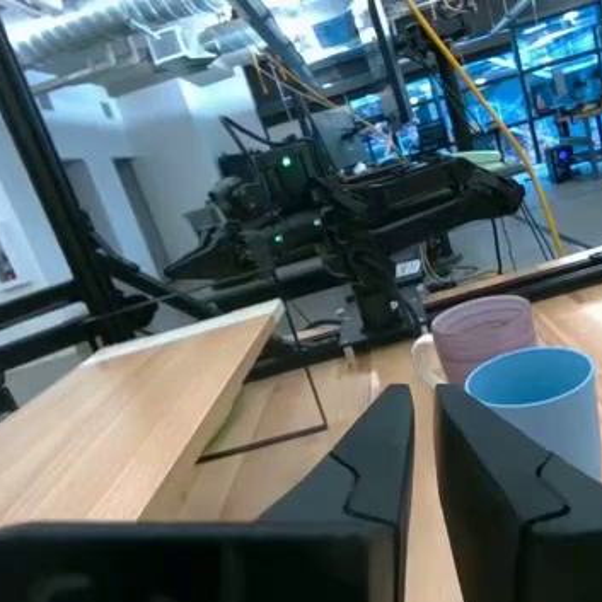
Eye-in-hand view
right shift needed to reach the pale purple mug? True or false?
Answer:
true
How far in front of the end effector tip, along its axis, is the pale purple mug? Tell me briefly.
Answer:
About 30.5 centimetres.
